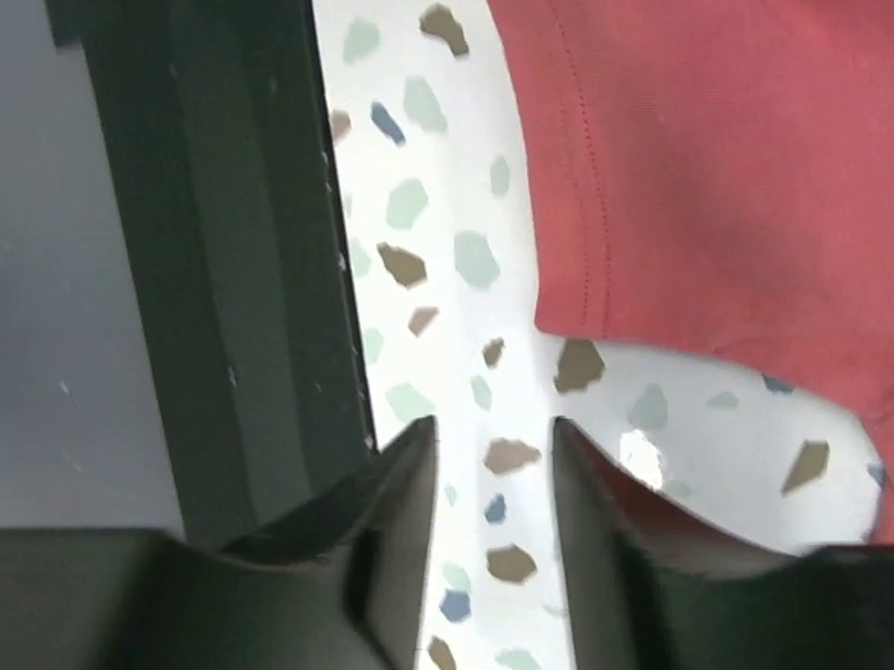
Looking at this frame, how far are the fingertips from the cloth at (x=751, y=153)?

3.8 inches

